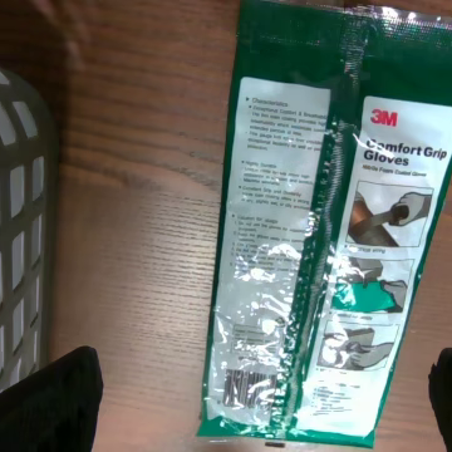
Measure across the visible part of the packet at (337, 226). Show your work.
Actual size ≈ 13.3 cm
Edges: (221, 213), (430, 238)
Size in pixels = √((430 − 221)² + (238 − 213)²) = 210 px
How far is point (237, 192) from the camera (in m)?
0.246
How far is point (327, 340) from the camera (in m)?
0.277
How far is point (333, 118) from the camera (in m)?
0.230
